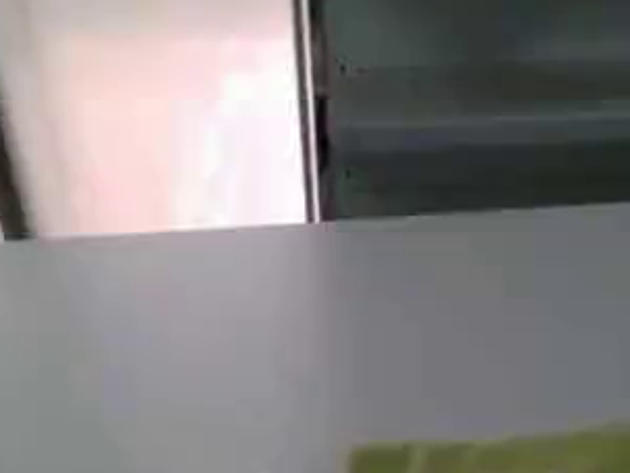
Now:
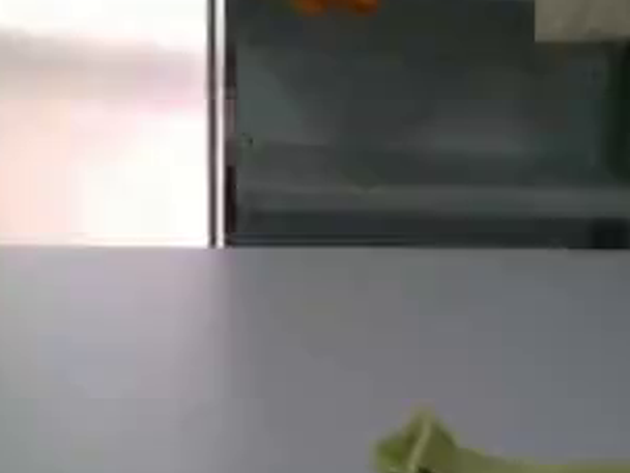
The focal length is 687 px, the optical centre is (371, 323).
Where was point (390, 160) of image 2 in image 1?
[504, 77]
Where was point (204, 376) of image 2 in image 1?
[287, 453]
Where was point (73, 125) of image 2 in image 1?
[156, 66]
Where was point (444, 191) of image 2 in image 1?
[573, 111]
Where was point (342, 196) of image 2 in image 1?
[453, 126]
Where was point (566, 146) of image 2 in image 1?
out of view
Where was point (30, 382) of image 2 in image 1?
out of view
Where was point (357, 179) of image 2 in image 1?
[468, 104]
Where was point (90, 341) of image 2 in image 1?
[134, 392]
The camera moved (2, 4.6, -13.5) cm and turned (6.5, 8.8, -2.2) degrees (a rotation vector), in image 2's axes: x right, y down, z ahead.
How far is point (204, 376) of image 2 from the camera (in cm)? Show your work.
In image 1: (287, 453)
Lens distortion: small
With the camera's turn undone = (287, 453) rotated by (-6.5, -8.8, 2.2) degrees = (166, 536)
Disparity in y = 536 - 376 = 160 px
Pixels from centre = 536 - 323 = 213 px
Depth = (focal length * move down - pixels from centre * move ahead) / disparity = (687 * 4.6 - 213 * (-13.5)) / 160 = (3160.2 - (-2875.5)) / 160 = 6035.7 / 160 = 37.7 cm
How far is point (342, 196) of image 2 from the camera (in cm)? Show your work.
In image 1: (453, 126)
Lens distortion: small
With the camera's turn undone = (453, 126) rotated by (-6.5, -8.8, 2.2) degrees = (352, 210)
Disparity in y = 210 - 196 = 14 px
Pixels from centre = 210 - 323 = -113 px
Depth = (focal length * move down - pixels from centre * move ahead) / disparity = (687 * 4.6 - (-113) * (-13.5)) / 14 = (3160.2 - 1525.5) / 14 = 1634.7 / 14 = 116.8 cm
